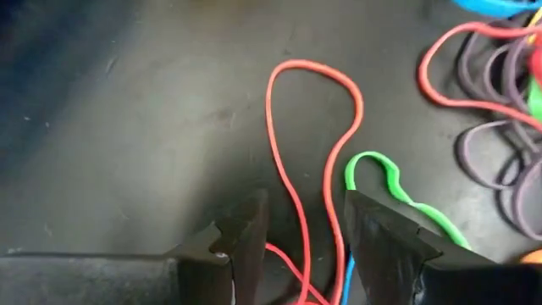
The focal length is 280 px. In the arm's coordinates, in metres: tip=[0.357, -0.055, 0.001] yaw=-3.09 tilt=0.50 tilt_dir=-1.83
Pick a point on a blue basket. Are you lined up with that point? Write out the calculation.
Blue basket: at (501, 12)
Going straight down, the gripper lands at: (294, 202)
Offset right in the image ≈ 0.098 m
Offset up in the image ≈ 0.087 m
Image right, in the arm's axes = (cos(yaw), sin(yaw)) = (cos(-3.09), sin(-3.09)) = (-0.999, -0.052)
Image up, in the arm's axes = (-sin(yaw), cos(yaw)) = (0.052, -0.999)
Move = offset right × image right + offset up × image up = 0.098 × (-0.999, -0.052) + 0.087 × (0.052, -0.999) = (-0.093, -0.092) m
Target = tip + move = (0.357, -0.055) + (-0.093, -0.092) = (0.264, -0.147) m
Distance to move = √((-0.093)² + (-0.092)²) = 0.131 m
Lined up (within 0.02 m)? 0.131 ≥ 0.02, so no
